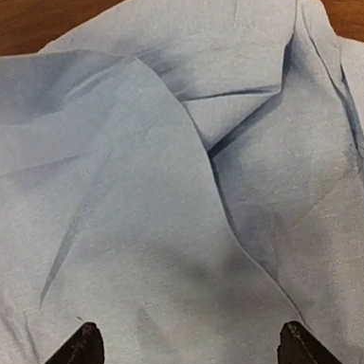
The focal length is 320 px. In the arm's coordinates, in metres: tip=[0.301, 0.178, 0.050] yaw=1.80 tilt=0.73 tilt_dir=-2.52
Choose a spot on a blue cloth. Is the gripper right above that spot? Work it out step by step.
Blue cloth: at (163, 191)
Spot straight below the gripper: (217, 320)
Offset right in the image ≈ -0.020 m
Offset up in the image ≈ 0.055 m
Image right, in the arm's axes = (cos(yaw), sin(yaw)) = (cos(1.80), sin(1.80)) = (-0.227, 0.974)
Image up, in the arm's axes = (-sin(yaw), cos(yaw)) = (-0.974, -0.227)
Move = offset right × image right + offset up × image up = -0.020 × (-0.227, 0.974) + 0.055 × (-0.974, -0.227) = (-0.049, -0.032) m
Target = tip + move = (0.301, 0.178) + (-0.049, -0.032) = (0.252, 0.146) m
Distance to move = √((-0.049)² + (-0.032)²) = 0.059 m
Lined up (within 0.02 m)? 0.059 ≥ 0.02, so no
